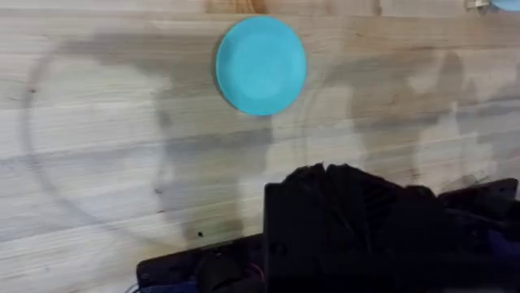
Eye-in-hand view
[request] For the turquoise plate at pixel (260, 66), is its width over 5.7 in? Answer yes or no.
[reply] no
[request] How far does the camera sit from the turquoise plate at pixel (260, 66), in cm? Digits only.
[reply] 35.6
